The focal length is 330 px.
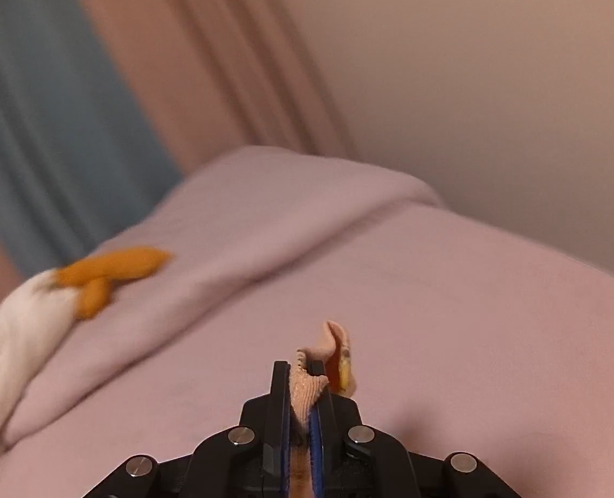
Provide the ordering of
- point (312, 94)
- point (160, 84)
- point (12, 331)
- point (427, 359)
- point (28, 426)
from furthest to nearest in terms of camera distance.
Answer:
point (312, 94) > point (160, 84) > point (12, 331) > point (28, 426) > point (427, 359)

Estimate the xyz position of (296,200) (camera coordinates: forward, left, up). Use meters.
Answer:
(0.622, 0.020, 0.091)

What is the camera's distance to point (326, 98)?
1359 mm

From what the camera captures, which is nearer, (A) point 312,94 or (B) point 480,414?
(B) point 480,414

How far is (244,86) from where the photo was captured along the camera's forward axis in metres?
1.20

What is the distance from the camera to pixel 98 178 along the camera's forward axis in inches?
42.00

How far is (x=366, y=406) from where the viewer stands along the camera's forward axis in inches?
11.46

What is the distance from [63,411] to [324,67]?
1436 millimetres

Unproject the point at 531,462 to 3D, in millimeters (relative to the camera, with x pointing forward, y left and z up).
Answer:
(174, -178, -158)

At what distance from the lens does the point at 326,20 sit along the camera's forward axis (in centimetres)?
105.7

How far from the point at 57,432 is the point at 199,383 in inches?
14.81

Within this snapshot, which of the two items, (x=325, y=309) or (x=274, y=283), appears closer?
(x=325, y=309)

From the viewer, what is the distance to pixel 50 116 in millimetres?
892

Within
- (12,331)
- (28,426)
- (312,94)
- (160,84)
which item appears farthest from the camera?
(312,94)

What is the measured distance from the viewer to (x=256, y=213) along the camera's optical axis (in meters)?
0.67

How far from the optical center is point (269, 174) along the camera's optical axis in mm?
866

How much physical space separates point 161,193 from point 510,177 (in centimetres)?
121.5

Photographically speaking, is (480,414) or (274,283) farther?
(274,283)

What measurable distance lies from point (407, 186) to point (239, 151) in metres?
0.77

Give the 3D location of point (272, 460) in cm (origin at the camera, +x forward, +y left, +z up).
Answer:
(6.4, 0.8, -4.8)

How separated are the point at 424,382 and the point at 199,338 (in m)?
0.36

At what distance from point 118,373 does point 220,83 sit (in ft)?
3.65

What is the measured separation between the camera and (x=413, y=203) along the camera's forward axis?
0.58 m
